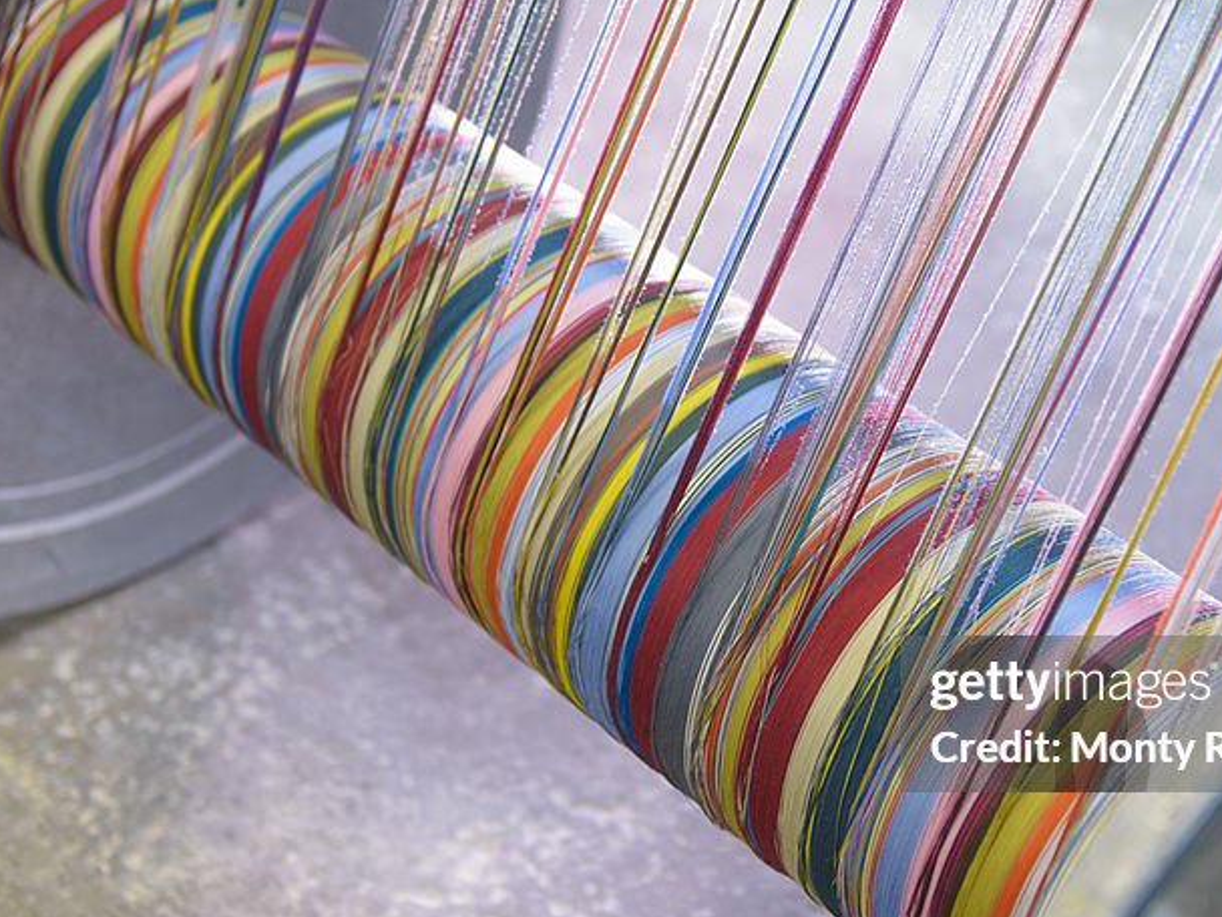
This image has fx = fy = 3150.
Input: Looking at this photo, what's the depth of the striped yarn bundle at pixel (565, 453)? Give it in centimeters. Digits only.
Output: 186.1
